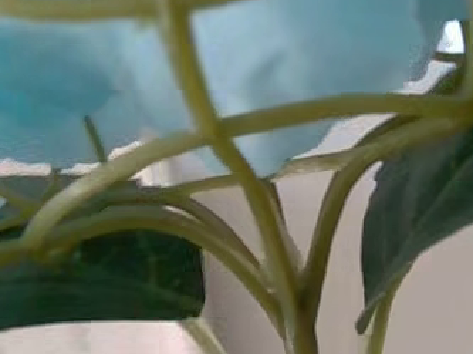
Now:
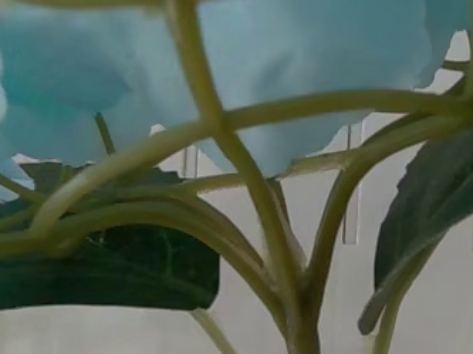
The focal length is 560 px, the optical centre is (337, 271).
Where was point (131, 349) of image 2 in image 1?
out of view
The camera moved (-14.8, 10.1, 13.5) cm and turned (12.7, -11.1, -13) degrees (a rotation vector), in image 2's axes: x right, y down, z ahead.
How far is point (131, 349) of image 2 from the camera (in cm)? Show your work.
Match in image 1: out of view, so can't triangulate
Estimated depth: about 21.0 cm
